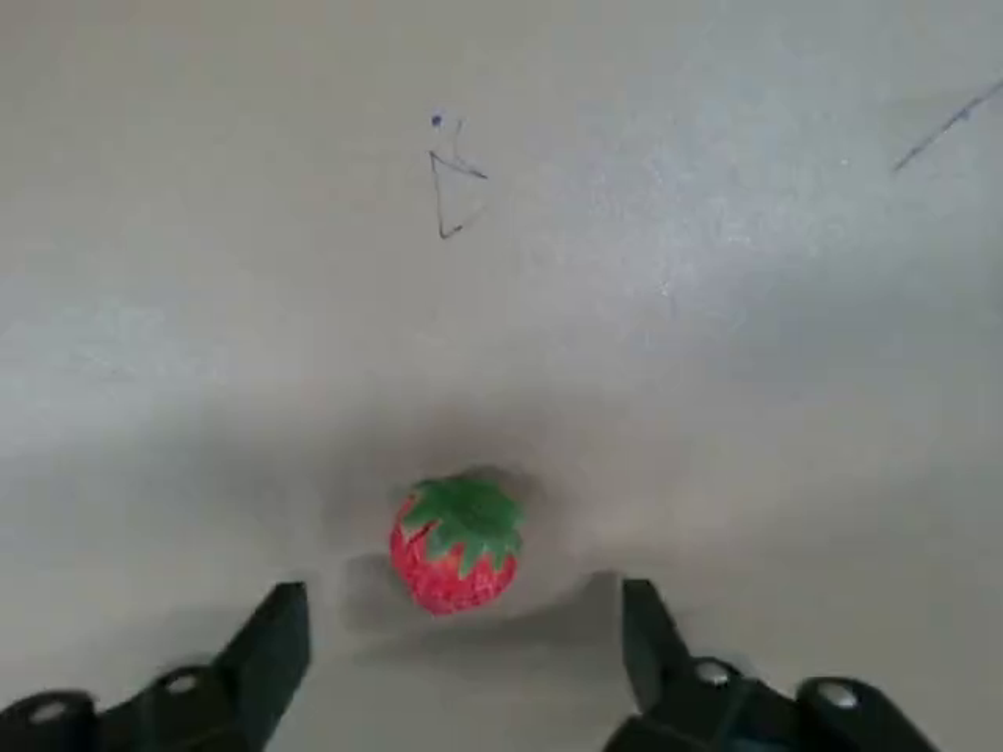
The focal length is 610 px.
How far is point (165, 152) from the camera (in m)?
0.157
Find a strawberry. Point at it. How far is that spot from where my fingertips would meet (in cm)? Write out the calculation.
Where the fingertips would meet: at (470, 591), depth ≈ 15.6 cm
Strawberry: at (455, 539), depth ≈ 13.7 cm
Ahead = object depth − fingertip depth = 13.7 − 15.6 = -1.9 cm
Right of the fingertips ≈ -0.2 cm
Down from the fingertips ≈ -1.8 cm
Distance = √(ahead² + right² + down²) = √((-1.9)² + (-0.2)² + (-1.8)²) = 2.6 cm
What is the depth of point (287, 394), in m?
0.160
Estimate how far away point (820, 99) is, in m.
0.151
